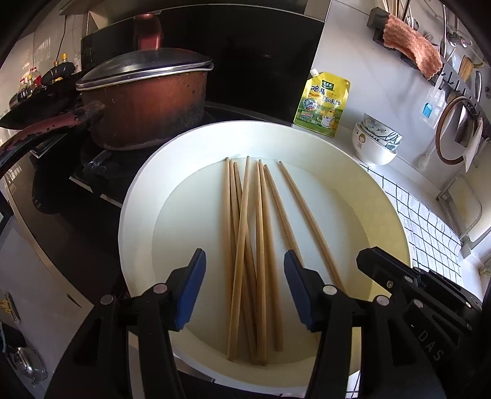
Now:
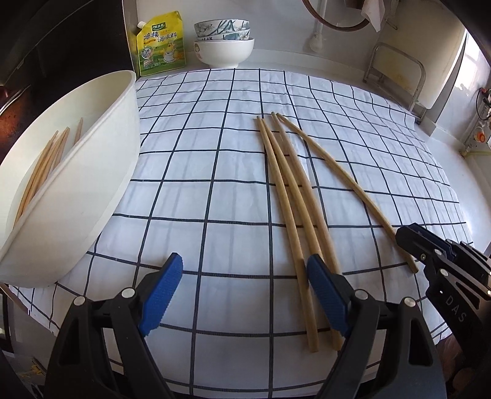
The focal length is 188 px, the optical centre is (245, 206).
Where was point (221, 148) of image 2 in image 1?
hidden
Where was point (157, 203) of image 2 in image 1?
hidden
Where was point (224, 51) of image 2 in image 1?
[378, 154]
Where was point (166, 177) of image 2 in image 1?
hidden
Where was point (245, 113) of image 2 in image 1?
hidden
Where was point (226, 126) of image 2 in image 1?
hidden
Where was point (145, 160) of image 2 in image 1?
hidden
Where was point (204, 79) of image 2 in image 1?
hidden
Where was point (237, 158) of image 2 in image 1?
hidden
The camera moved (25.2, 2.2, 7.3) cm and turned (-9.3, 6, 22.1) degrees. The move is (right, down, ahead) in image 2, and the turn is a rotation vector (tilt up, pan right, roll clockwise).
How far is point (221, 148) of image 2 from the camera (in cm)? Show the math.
Match in image 1: hidden, so can't triangulate
Depth by eye ~ 18.1 cm
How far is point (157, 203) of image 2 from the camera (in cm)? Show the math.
Match in image 1: hidden, so can't triangulate
Depth by eye ~ 14.4 cm
